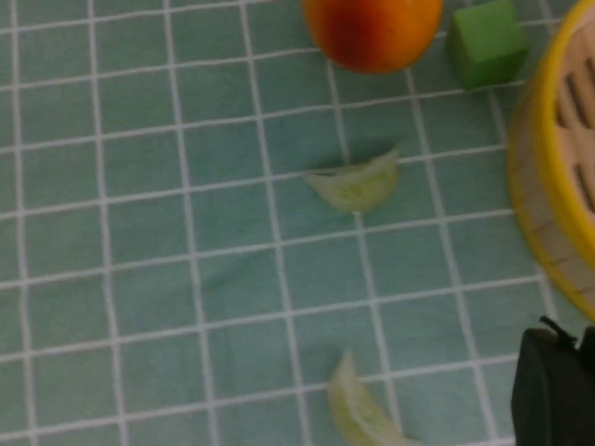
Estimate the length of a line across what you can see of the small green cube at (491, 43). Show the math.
Actual span ~ 4.7 cm
Endpoints: (447, 55), (525, 35)
Span in pixels = sqrt((525 - 447)**2 + (55 - 35)**2) = 81 px
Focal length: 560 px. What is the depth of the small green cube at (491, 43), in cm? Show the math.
Depth = focal length * actual span / span in pixels = 560 * 4.7 / 81 = 32.5 cm
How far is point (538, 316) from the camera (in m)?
0.310
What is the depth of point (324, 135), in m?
0.341
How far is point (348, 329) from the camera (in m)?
0.308
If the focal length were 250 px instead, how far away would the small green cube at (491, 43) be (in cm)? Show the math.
Depth = focal length * actual span / span in pixels = 250 * 4.7 / 81 = 14.5 cm
